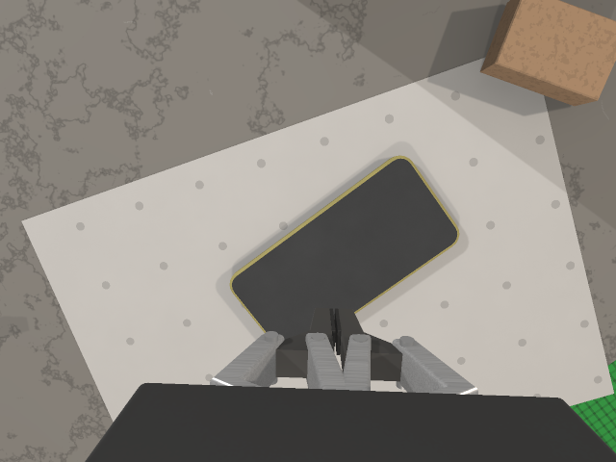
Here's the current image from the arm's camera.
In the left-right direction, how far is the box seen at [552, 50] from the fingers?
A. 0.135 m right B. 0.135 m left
A
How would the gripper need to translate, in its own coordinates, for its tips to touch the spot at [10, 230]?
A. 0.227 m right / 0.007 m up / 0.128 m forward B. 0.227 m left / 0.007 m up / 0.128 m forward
B
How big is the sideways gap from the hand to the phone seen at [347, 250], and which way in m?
0.016 m right.
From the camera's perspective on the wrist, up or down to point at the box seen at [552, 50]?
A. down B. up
B
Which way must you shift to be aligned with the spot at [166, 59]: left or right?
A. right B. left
B
